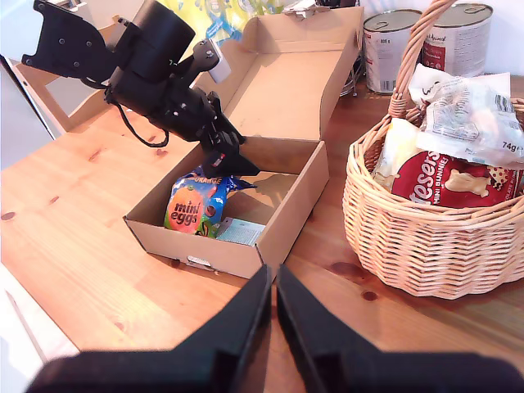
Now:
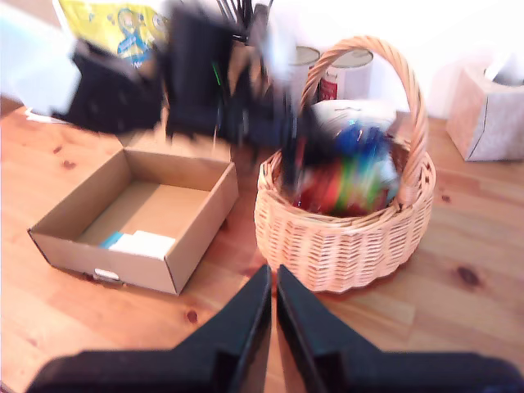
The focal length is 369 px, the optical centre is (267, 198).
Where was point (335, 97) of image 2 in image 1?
[442, 63]
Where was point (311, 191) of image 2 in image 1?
[415, 176]
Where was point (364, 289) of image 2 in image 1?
[484, 297]
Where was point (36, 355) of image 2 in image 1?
[121, 339]
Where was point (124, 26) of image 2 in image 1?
[211, 11]
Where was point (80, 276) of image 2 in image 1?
[169, 262]
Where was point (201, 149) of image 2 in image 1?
[288, 128]
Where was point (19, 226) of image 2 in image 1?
[116, 212]
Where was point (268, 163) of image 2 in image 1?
[360, 143]
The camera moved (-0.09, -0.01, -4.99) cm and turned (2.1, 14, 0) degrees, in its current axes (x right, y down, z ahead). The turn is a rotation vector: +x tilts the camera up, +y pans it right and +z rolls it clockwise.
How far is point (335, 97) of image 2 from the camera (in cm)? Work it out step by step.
Same point in image 1: (442, 63)
Lens distortion: small
Without the rotation = (442, 63) rotated by (-2.1, -14, 0) degrees = (340, 88)
Parallax in y = 88 − 97 = -9 px, too small to triangulate
Estimated depth ≈ 72.1 cm
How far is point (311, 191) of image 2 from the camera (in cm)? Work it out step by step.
Same point in image 1: (415, 176)
Lens distortion: small
Without the rotation = (415, 176) rotated by (-2.1, -14, 0) degrees = (318, 191)
Parallax in x = 318 − 311 = 7 px, too small to triangulate
Estimated depth ≈ 39.6 cm
